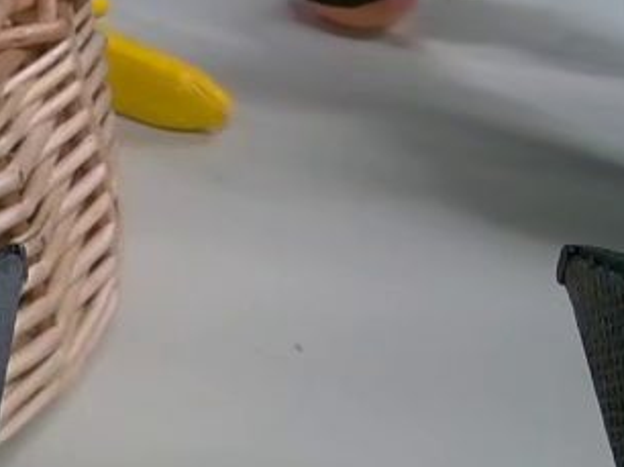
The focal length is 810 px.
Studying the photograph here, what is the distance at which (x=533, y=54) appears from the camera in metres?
0.467

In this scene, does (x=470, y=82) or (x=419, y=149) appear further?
(x=470, y=82)

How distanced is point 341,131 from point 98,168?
17.8 centimetres

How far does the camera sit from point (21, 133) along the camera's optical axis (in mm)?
170

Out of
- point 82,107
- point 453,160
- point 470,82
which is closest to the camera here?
point 82,107

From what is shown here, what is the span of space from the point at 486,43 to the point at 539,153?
123 millimetres

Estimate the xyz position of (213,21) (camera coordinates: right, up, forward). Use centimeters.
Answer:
(-5.7, 12.1, 45.4)

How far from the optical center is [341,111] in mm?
381

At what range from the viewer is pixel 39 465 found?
201mm

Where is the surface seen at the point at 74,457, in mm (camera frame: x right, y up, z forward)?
(-62, -58, 205)

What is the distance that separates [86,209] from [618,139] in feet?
0.913

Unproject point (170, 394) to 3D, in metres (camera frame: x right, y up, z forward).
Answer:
(-0.040, -0.046, 0.227)

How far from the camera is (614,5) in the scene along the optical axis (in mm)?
557

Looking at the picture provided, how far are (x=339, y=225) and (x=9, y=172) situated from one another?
0.158 m

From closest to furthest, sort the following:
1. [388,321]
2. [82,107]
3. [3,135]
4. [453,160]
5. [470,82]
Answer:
1. [3,135]
2. [82,107]
3. [388,321]
4. [453,160]
5. [470,82]

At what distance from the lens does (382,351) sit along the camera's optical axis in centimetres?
25.3

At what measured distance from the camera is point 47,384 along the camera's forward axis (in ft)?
0.658

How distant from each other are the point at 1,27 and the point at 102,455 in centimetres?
11.1

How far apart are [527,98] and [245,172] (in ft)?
0.546

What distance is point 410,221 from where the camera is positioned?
12.39 inches

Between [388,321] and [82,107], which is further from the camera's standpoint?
[388,321]

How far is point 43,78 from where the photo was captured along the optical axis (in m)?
0.177

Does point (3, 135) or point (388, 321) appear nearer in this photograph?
point (3, 135)
